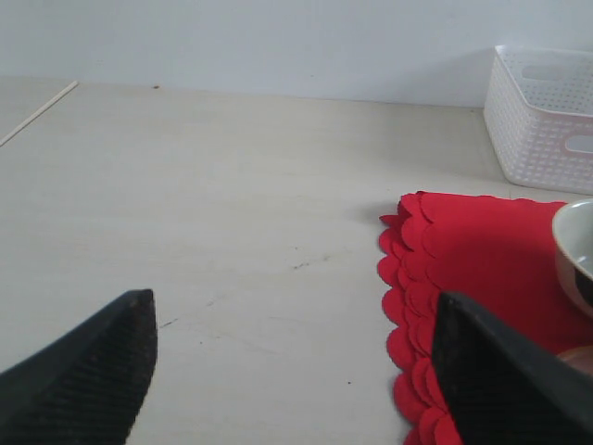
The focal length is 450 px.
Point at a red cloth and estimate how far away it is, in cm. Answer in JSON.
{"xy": [485, 247], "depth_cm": 35.0}
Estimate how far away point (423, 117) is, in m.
0.582
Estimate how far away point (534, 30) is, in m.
0.545
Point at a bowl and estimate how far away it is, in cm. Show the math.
Location: (573, 220)
Edge pixels: (572, 203), (572, 301)
Size in pixels = 301 - 203 = 98 px
True size ≈ 7.1 cm
Distance from the camera = focal length · true size / size in pixels = 450 · 7.1 / 98 = 32.6 cm
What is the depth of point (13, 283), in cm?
32.3
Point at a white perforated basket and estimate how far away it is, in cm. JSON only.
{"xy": [538, 110], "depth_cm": 40.1}
